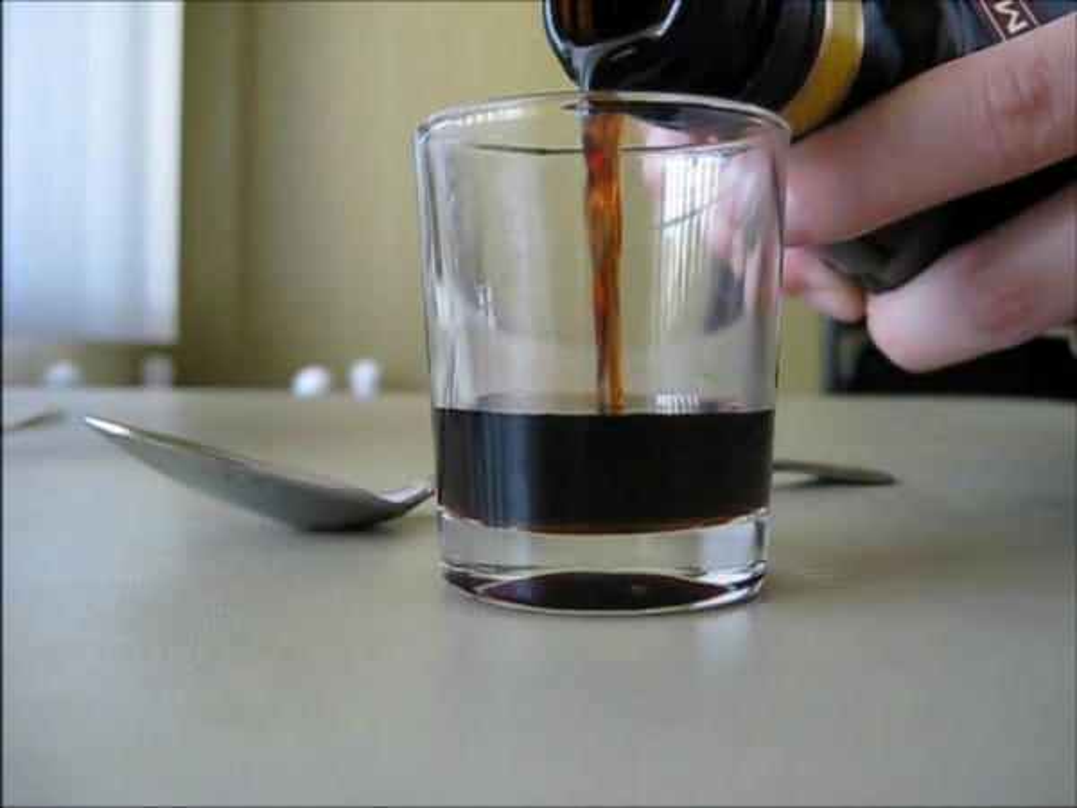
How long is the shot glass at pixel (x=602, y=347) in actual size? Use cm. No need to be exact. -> 7
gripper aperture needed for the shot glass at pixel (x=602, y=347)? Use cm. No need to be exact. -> 5
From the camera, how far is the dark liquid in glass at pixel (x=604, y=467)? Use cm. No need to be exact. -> 26
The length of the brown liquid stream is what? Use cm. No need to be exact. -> 4
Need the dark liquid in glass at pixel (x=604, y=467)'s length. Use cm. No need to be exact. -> 4
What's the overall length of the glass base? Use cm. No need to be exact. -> 4
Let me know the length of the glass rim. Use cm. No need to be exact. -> 5
